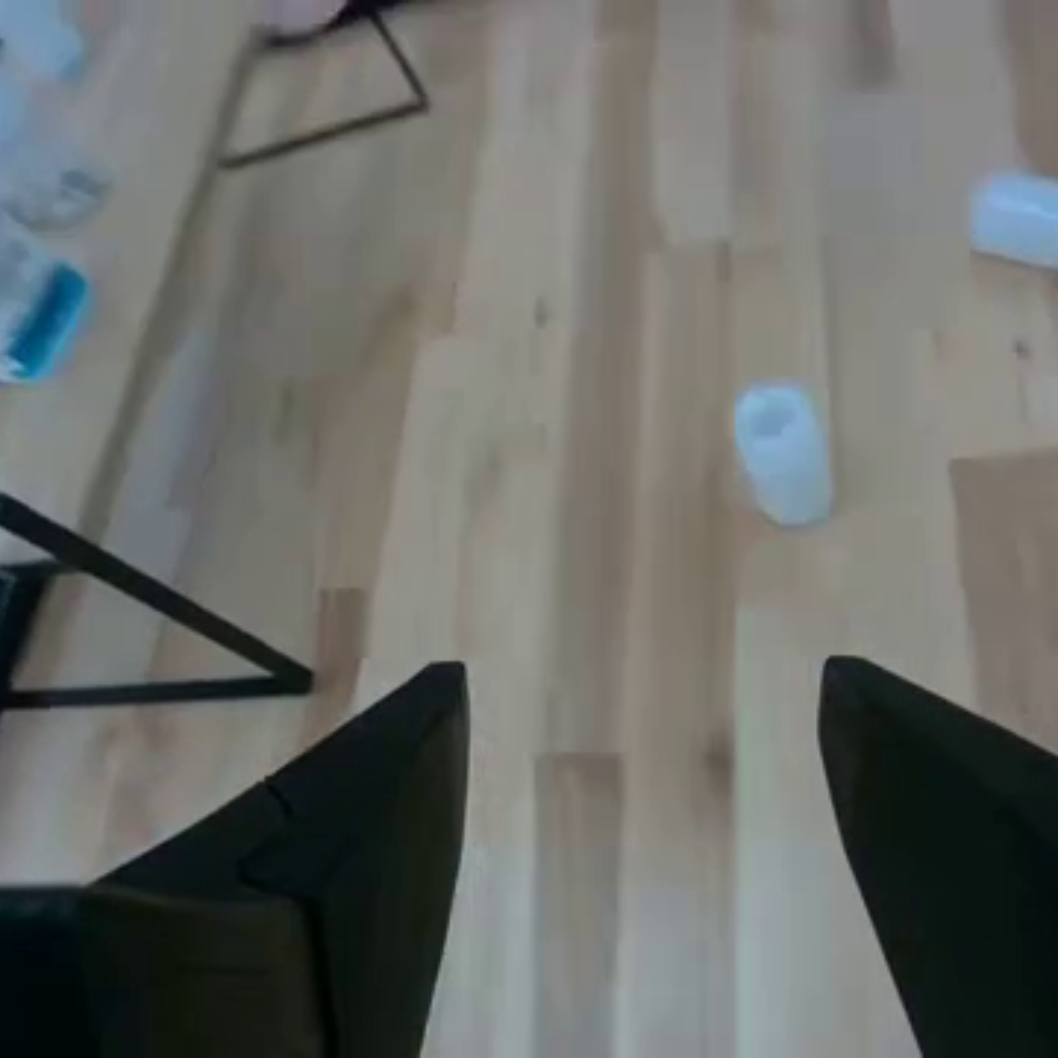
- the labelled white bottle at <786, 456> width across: 0.033 m
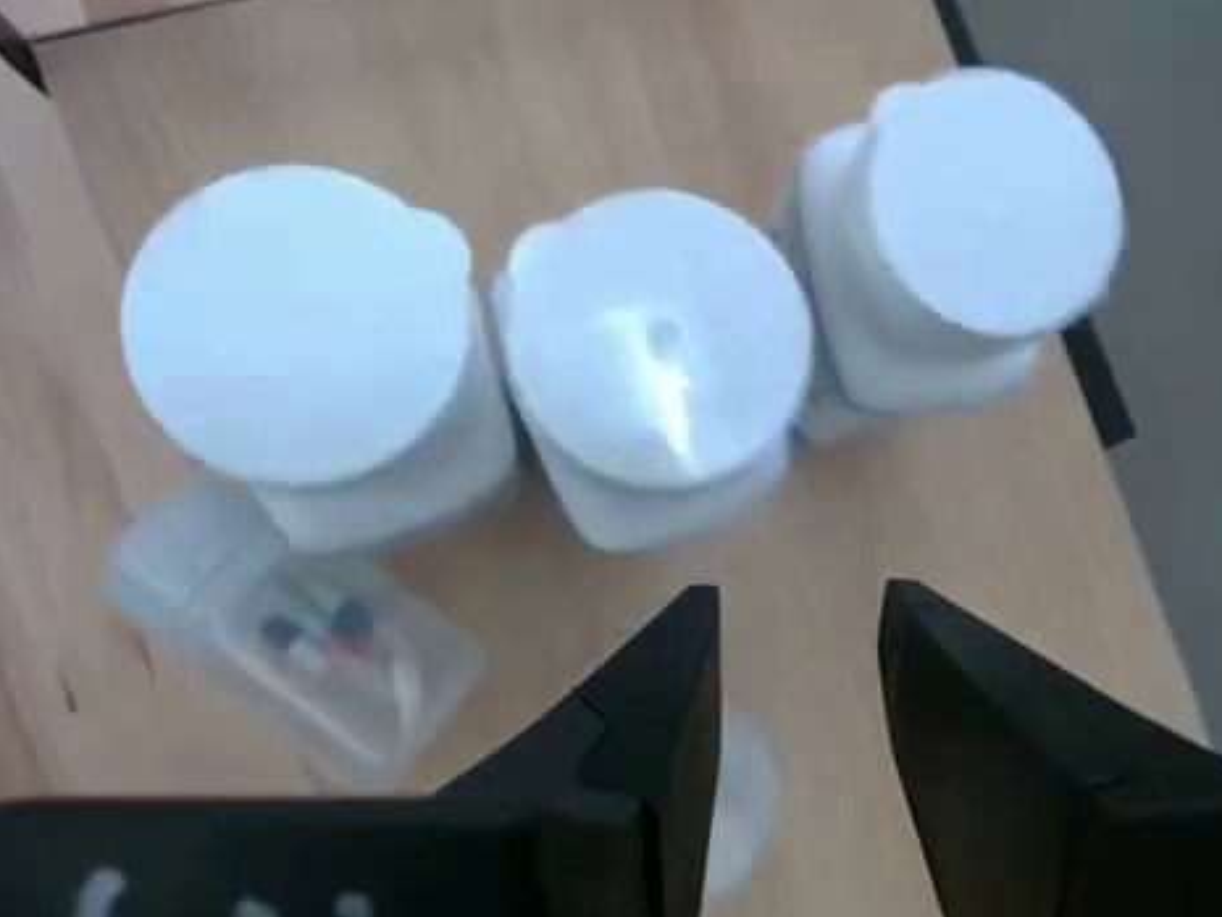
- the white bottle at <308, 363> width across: 0.039 m
